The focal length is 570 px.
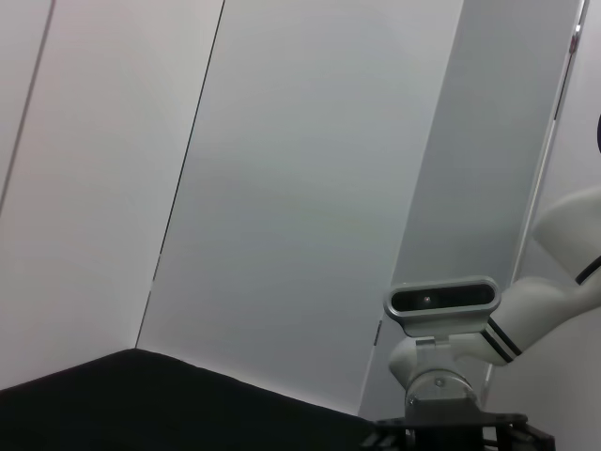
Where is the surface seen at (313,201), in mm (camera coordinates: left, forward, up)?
(-32, 951, 44)

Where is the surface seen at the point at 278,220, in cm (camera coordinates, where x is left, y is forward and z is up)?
(2.7, 95.7, 1.3)

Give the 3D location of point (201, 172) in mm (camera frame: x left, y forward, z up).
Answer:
(157, 970, 95)

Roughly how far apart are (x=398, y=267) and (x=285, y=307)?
7.83 inches

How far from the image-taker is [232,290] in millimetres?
966

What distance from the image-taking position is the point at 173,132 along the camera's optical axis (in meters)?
0.908

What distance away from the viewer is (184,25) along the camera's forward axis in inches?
33.65

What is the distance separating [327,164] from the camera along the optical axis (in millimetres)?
948

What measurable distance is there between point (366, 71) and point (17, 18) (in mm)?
544

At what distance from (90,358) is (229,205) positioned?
0.321 metres

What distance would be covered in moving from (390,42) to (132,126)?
434 mm

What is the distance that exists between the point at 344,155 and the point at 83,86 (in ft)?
1.408

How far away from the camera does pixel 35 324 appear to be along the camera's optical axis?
2.350ft

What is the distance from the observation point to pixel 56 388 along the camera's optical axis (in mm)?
739

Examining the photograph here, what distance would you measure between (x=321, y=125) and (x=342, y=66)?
0.332 feet

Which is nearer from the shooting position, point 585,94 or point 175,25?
point 175,25

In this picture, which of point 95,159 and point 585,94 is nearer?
point 95,159

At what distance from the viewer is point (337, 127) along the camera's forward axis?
946mm

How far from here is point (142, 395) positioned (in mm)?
794

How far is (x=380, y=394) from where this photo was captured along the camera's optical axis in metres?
0.941
